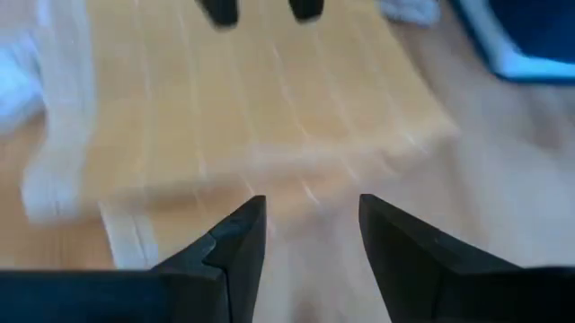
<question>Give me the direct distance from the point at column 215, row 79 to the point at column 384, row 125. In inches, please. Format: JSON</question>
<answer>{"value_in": 5.3}</answer>
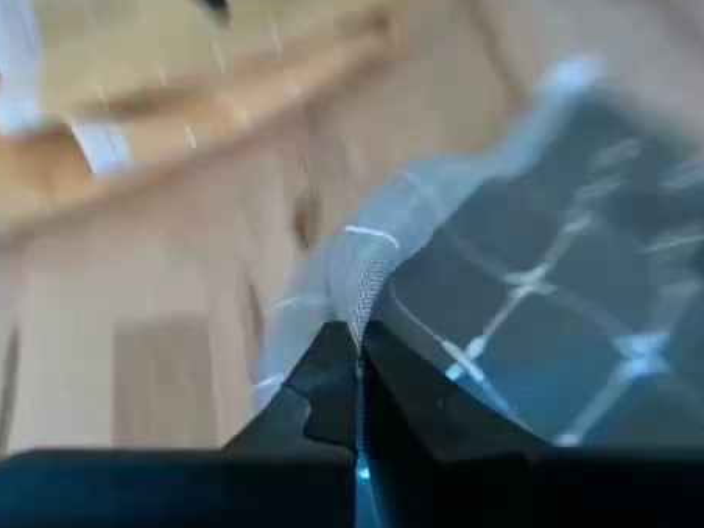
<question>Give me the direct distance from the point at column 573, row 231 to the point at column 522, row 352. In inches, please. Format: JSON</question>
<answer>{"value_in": 2.7}</answer>
